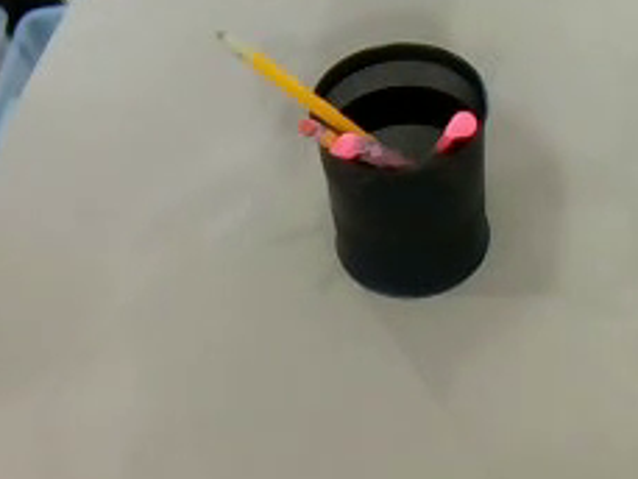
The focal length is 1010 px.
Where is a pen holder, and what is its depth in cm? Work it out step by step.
Pixel: (416, 232)
Endpoints: (400, 45), (405, 296)
Size in the image = √((405 - 400)² + (296 - 45)²) = 251 px
True size ≈ 12.6 cm
Distance from the camera = focal length · true size / size in the image = 1010 · 12.6 / 251 = 50.7 cm
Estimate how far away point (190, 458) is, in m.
0.49
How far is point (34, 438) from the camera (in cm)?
49.8
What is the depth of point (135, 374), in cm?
51.2
